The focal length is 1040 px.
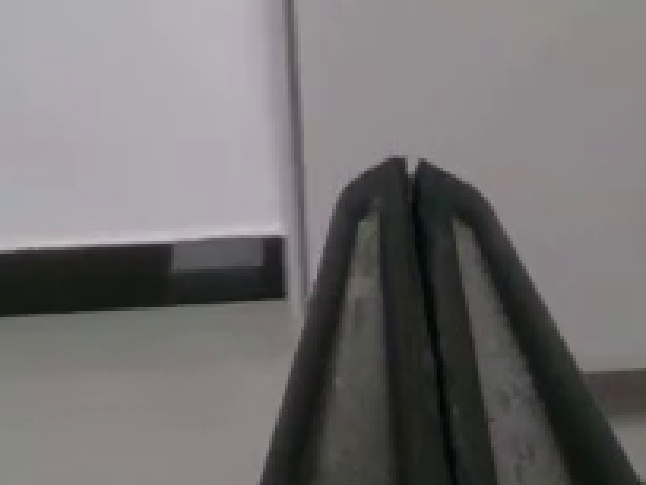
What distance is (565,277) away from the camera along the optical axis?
29.06 inches

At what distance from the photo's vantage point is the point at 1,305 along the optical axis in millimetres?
1031

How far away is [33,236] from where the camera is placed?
1.004 metres

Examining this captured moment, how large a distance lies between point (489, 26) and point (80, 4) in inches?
16.26

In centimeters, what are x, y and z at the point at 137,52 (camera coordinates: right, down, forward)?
(-16.6, -16.9, 91.0)

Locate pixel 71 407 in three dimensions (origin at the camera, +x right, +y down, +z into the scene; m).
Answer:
(-0.236, 0.152, 0.953)

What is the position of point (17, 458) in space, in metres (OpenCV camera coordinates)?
(-0.275, 0.192, 0.916)

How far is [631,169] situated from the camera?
692 millimetres

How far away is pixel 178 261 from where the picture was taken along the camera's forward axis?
102.1 centimetres

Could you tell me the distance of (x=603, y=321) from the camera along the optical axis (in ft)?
2.535

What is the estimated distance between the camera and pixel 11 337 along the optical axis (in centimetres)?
101.1

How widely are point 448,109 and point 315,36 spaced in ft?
0.328

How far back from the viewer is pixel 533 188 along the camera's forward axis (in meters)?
0.692

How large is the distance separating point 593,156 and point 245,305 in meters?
0.453

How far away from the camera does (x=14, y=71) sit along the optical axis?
2.990 ft
